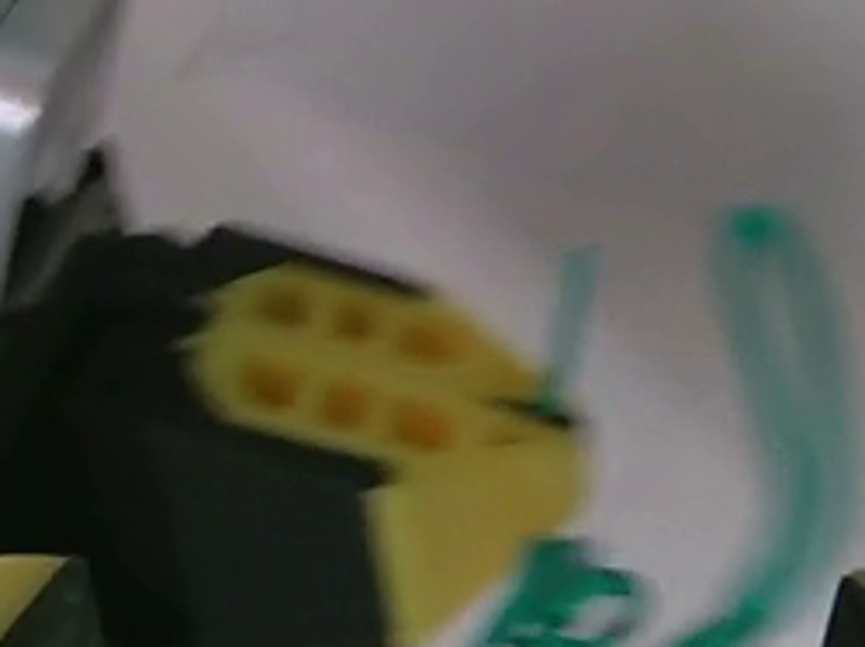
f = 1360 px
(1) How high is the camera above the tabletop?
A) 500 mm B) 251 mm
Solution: B
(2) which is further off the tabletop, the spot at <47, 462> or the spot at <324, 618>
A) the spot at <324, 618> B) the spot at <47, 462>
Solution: B
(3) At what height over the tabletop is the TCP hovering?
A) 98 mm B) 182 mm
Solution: B
